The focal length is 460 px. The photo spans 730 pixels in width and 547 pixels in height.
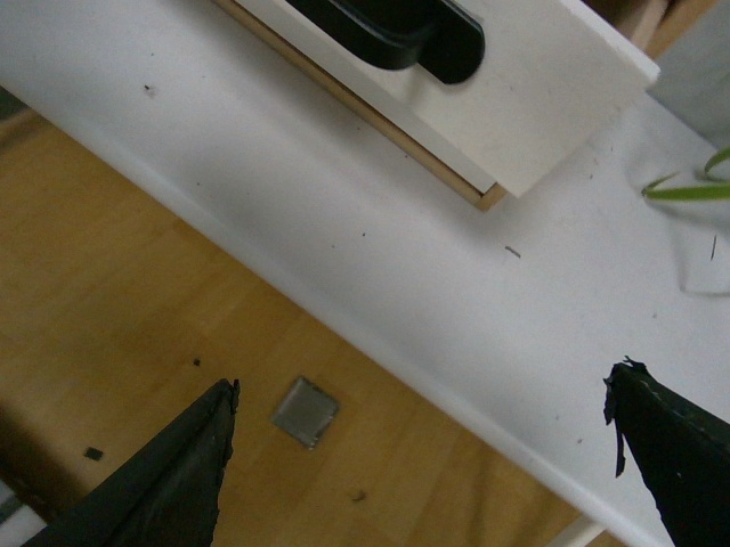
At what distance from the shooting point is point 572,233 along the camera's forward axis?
402mm

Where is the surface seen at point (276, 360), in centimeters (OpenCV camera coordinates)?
(-20.6, 19.0, 105.4)

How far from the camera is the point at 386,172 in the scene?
1.157 feet

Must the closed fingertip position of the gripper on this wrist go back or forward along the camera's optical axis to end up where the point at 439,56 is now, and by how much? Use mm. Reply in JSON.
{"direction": "forward", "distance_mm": 83}

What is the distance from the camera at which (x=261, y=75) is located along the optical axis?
0.349m

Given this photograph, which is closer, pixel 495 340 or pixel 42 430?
pixel 495 340

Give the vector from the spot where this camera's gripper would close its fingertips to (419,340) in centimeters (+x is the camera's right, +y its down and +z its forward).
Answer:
(2.8, 1.9, 20.6)

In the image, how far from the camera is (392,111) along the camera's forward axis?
345mm

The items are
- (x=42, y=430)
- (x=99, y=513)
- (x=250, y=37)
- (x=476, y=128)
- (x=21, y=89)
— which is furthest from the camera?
(x=42, y=430)

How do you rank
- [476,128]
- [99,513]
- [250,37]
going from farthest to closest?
1. [250,37]
2. [476,128]
3. [99,513]

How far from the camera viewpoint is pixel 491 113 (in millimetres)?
194

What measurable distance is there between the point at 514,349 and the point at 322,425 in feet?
2.555

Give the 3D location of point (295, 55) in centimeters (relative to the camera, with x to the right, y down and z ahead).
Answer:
(-5.5, -17.6, 35.5)

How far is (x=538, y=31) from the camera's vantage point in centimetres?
16.0

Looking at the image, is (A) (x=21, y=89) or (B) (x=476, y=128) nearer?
(B) (x=476, y=128)

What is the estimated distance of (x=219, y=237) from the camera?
288mm

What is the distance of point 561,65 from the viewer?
16.4 cm

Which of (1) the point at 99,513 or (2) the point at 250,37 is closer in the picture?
(1) the point at 99,513

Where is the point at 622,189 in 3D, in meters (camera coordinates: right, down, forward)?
(0.259, -0.090, 0.454)

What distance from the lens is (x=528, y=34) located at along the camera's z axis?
16.3cm

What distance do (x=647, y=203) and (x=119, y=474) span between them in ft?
1.699

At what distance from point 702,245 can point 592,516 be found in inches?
12.49

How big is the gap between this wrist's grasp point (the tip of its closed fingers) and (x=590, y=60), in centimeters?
13.5

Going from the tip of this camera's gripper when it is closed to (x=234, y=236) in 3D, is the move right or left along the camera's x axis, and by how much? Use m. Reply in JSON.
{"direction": "left", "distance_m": 0.092}

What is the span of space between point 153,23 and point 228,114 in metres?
0.094

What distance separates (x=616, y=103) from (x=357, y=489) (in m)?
0.990

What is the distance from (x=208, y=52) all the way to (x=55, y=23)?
0.324 ft
